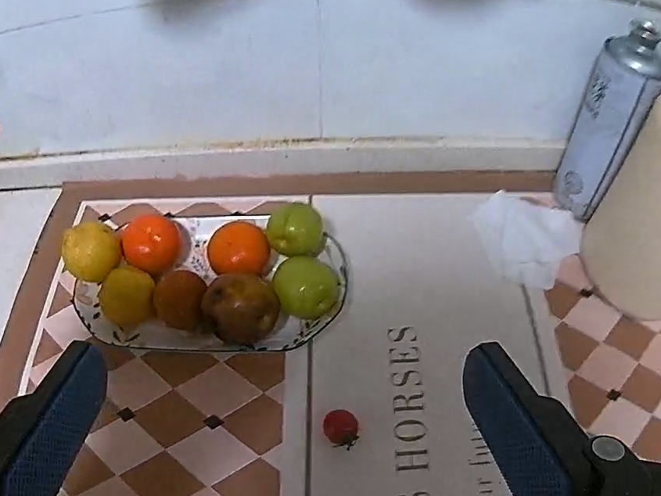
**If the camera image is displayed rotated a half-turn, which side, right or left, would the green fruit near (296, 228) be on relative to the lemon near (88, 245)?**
left

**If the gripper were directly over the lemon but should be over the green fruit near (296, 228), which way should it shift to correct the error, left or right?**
right

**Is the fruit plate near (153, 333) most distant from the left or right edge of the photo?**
right

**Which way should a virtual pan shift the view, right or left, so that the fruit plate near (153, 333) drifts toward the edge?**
right

